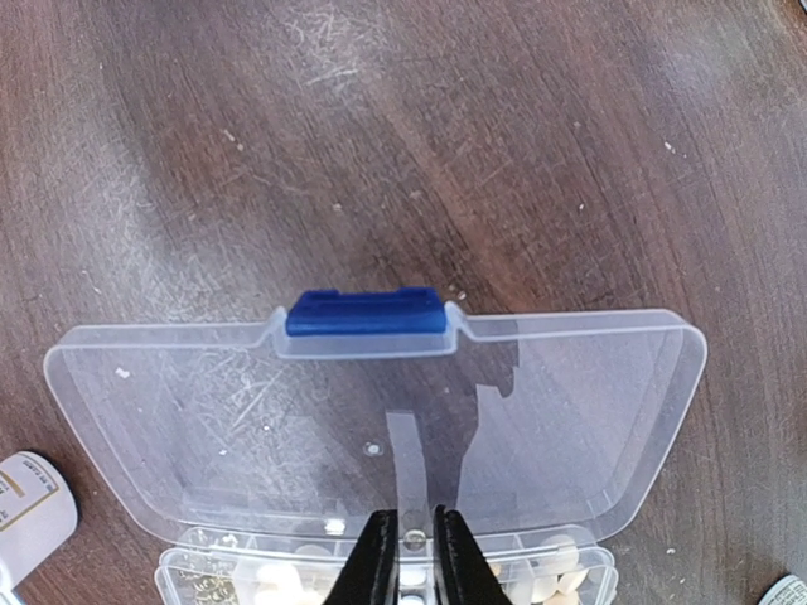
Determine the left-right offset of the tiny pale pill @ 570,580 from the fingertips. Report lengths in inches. It comes to 1.8 inches to the right.
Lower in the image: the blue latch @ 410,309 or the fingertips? The fingertips are lower in the image.
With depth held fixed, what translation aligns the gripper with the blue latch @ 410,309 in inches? Correction is 0.1 inches to the left and 2.3 inches up.
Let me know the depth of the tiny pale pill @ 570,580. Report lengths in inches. Depth: 4.0 inches.
